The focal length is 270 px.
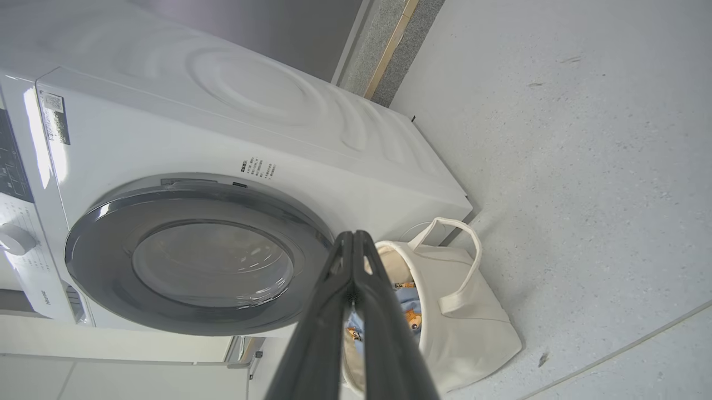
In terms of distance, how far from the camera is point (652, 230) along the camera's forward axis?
1.101 ft

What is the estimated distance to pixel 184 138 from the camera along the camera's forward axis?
360 millimetres

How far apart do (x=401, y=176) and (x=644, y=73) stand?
400mm

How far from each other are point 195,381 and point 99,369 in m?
0.67

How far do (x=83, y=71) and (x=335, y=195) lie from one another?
1.249 feet

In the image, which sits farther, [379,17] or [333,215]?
[379,17]

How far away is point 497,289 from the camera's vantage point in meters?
0.52

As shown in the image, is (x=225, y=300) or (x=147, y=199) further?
(x=225, y=300)

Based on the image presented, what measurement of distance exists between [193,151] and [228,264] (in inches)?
12.63

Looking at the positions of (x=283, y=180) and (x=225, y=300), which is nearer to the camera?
(x=283, y=180)

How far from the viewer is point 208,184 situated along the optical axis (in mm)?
380

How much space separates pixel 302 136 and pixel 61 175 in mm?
341

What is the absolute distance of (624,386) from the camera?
0.32 meters

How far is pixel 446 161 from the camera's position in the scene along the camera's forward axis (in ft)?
2.42

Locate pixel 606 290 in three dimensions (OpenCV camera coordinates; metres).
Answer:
(0.355, 0.128, 0.367)

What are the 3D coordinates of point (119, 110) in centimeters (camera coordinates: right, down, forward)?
(-28.4, -10.9, 32.1)

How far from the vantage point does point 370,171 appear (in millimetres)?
475

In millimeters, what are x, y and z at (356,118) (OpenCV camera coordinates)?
(7, -189, 636)

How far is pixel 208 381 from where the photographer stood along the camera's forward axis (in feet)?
6.65

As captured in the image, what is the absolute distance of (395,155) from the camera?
58.0cm

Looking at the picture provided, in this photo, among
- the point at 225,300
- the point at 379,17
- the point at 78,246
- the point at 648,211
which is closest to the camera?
the point at 648,211

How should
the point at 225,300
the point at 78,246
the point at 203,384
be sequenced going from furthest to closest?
the point at 203,384
the point at 225,300
the point at 78,246

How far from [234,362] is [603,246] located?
8.504 ft
